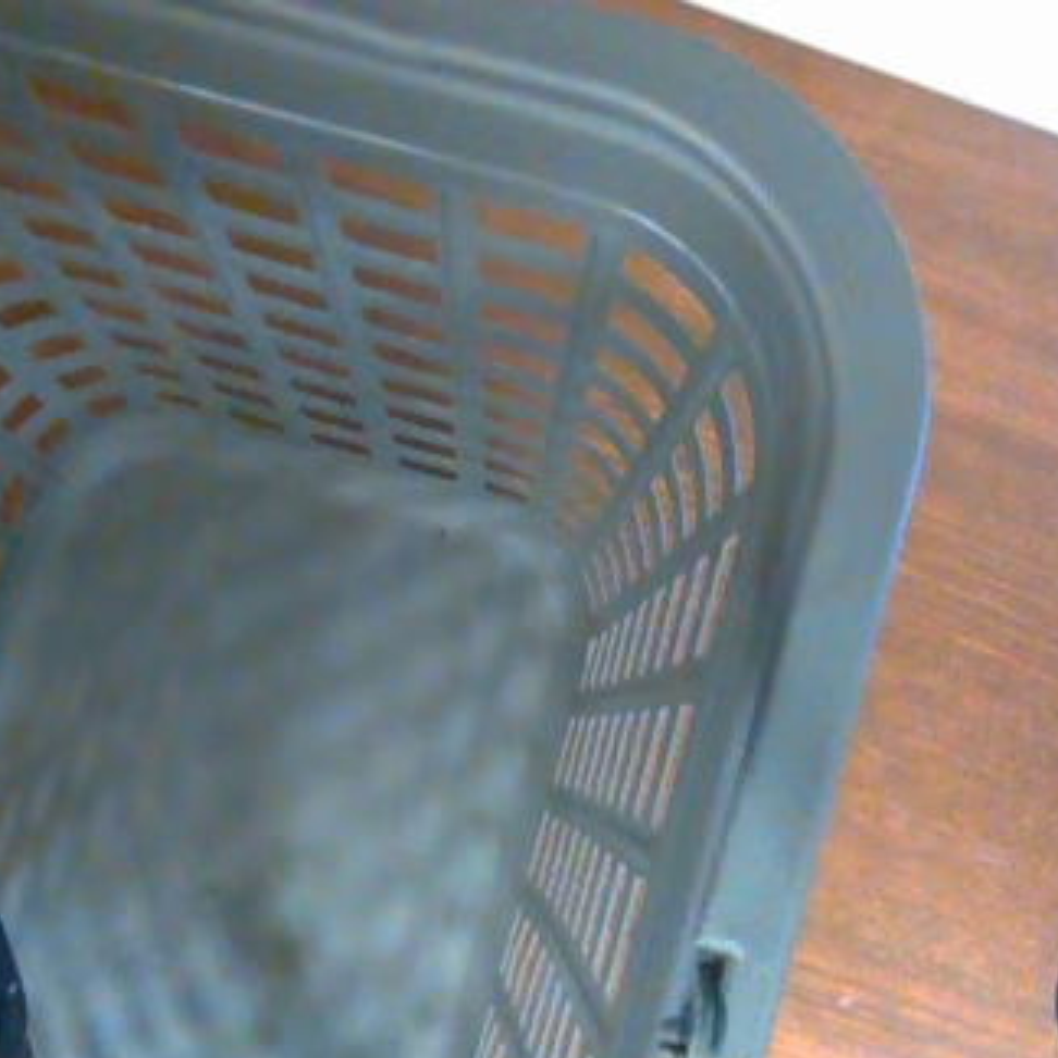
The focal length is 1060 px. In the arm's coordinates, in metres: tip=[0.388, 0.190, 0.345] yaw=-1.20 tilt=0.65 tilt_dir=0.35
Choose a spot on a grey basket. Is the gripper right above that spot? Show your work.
Grey basket: at (213, 406)
Spot straight below the gripper: (533, 837)
Error right in the image ≈ -0.128 m
Error up in the image ≈ 0.167 m
Image right, in the arm's axes = (cos(yaw), sin(yaw)) = (cos(-1.20), sin(-1.20)) = (0.362, -0.932)
Image up, in the arm's axes = (-sin(yaw), cos(yaw)) = (0.932, 0.362)
Move = error right × image right + error up × image up = -0.128 × (0.362, -0.932) + 0.167 × (0.932, 0.362) = (0.109, 0.180) m
Goal = tip + move = (0.388, 0.190) + (0.109, 0.180) = (0.497, 0.370) m
Distance to move = √(0.109² + 0.180²) = 0.210 m
Lined up (within 0.02 m)? 0.210 ≥ 0.02, so no
